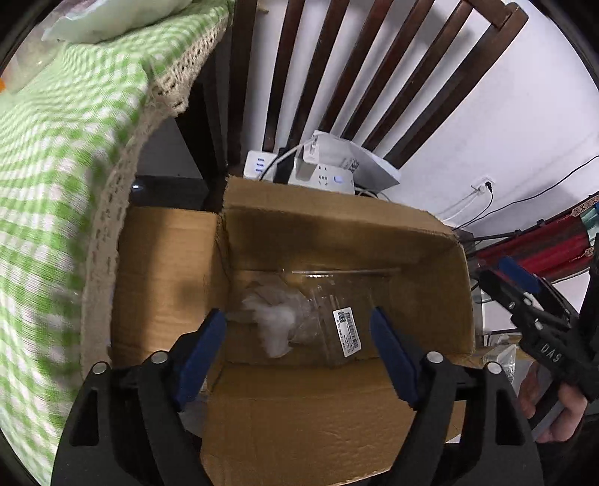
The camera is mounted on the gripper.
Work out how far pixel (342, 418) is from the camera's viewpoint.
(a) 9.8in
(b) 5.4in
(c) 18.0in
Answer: b
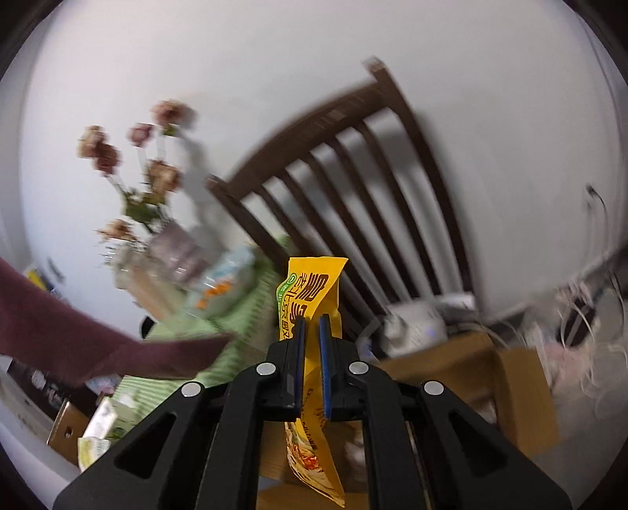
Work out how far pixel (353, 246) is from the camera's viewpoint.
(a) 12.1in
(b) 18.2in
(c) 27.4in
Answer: b
